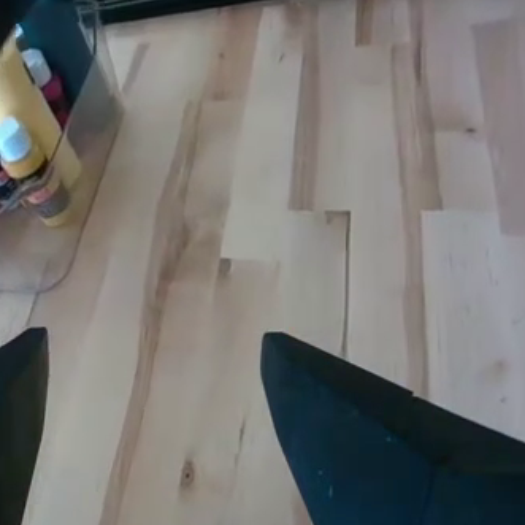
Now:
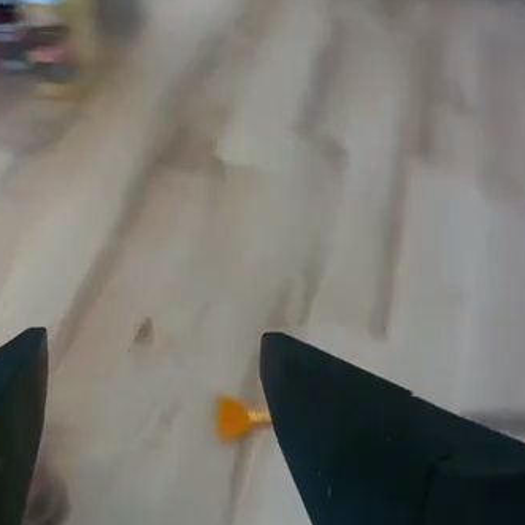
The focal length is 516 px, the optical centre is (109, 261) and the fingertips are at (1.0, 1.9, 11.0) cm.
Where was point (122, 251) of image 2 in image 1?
[151, 385]
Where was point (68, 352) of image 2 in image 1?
[122, 509]
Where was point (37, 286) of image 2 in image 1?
[81, 442]
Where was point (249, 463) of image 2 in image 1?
out of view
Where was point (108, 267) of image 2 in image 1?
[141, 406]
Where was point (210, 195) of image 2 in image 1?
[220, 304]
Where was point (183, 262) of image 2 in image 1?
[210, 386]
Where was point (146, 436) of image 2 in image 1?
out of view
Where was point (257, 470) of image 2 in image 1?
out of view
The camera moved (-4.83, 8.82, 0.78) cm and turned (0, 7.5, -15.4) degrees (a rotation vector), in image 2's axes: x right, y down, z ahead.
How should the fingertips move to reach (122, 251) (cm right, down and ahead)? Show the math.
In image 1: (151, 385)
Lens distortion: small
Corrected for the turn = (151, 385) rotated by (0, -7.5, 15.4) degrees = (50, 383)
Parallax in y = 383 - 251 = 132 px
Pixels from centre = 383 - 261 = 122 px
Depth = (focal length * move down - pixels from centre * move ahead) / parallax = (516 * 8.82 - 122 * 0.78) / 132 = (4551.12 - 95.16) / 132 = 4455.96 / 132 = 33.8 cm
Right of the camera = (x - centre x) * depth / focal length = (122 - 109) * 33.8 / 516 = 0.9 cm
Down from the camera = (y - centre y) * depth / focal length = (251 - 261) * 33.8 / 516 = -0.7 cm
Offset = (right, down, depth) - fingertips = (0.9, -0.7, 33.8) - (1.0, 1.9, 11.0) = (-0.1, -2.6, 22.8) cm
Is that point where the fingertips would close? no
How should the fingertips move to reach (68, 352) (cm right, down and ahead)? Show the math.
In image 1: (122, 509)
Lens distortion: small
Corrected for the turn = (122, 509) rotated by (0, -7.5, 15.4) degrees = (-12, 498)
Parallax in y = 498 - 352 = 146 px
Pixels from centre = 498 - 261 = 237 px
Depth = (focal length * move down - pixels from centre * move ahead) / parallax = (516 * 8.82 - 237 * 0.78) / 146 = (4551.12 - 184.86) / 146 = 4366.26 / 146 = 29.9 cm
Right of the camera = (x - centre x) * depth / focal length = (68 - 109) * 29.9 / 516 = -2.4 cm
Down from the camera = (y - centre y) * depth / focal length = (352 - 261) * 29.9 / 516 = 5.3 cm
Offset = (right, down, depth) - fingertips = (-2.4, 5.3, 29.9) - (1.0, 1.9, 11.0) = (-3.4, 3.4, 18.9) cm
Is that point where the fingertips would close? no
